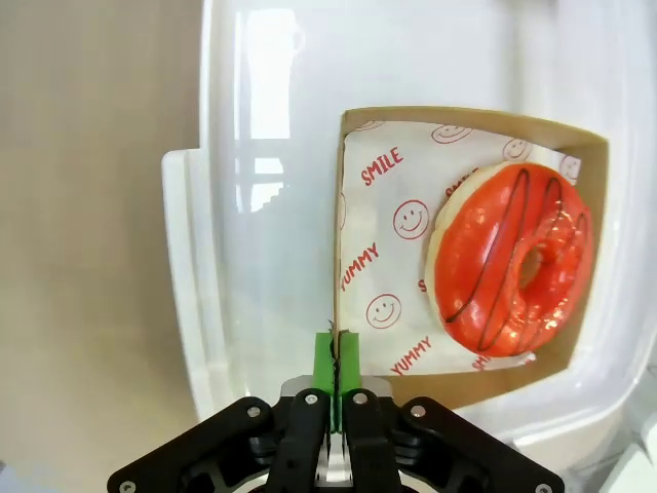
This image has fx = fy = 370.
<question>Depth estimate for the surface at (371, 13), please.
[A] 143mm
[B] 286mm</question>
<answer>[A]</answer>
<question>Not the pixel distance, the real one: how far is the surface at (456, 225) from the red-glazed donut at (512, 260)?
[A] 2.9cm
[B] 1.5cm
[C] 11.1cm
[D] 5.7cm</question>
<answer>[A]</answer>
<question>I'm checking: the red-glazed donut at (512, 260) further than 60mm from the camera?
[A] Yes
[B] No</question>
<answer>[A]</answer>
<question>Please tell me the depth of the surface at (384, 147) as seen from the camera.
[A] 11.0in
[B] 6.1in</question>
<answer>[B]</answer>
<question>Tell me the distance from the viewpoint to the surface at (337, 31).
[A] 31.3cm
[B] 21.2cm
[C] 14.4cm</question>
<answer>[C]</answer>
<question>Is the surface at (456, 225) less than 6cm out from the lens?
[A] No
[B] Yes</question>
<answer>[A]</answer>
